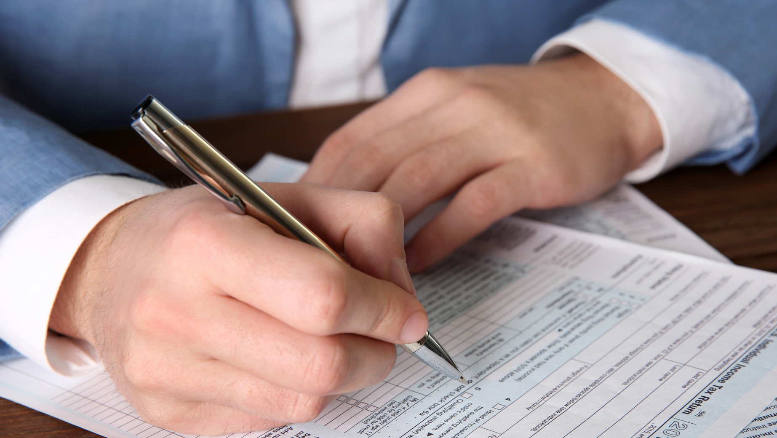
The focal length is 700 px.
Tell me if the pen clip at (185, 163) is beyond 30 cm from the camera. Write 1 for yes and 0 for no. 0
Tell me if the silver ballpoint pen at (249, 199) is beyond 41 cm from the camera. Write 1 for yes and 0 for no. 0
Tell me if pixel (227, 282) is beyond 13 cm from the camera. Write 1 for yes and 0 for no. 1
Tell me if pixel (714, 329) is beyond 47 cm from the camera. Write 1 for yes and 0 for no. 0
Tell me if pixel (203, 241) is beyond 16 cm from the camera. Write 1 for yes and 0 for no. 1
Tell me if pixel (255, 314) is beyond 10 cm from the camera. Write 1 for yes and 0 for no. 1
